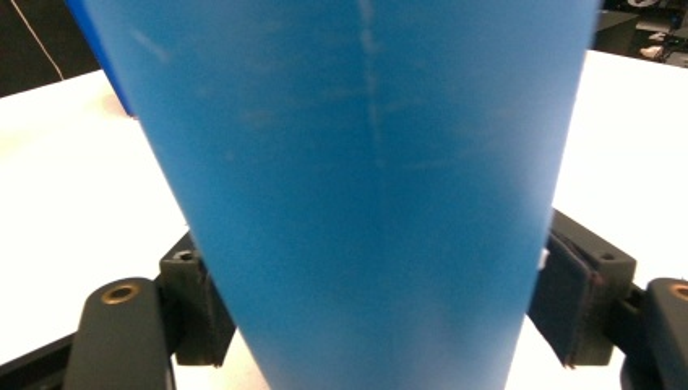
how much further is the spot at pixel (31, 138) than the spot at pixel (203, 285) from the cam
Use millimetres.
257 mm
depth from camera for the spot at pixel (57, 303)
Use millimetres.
169 mm
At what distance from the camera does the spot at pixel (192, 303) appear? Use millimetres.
72 mm
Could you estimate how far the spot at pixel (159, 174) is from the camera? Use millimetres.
250 mm
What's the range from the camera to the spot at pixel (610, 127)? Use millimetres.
226 mm
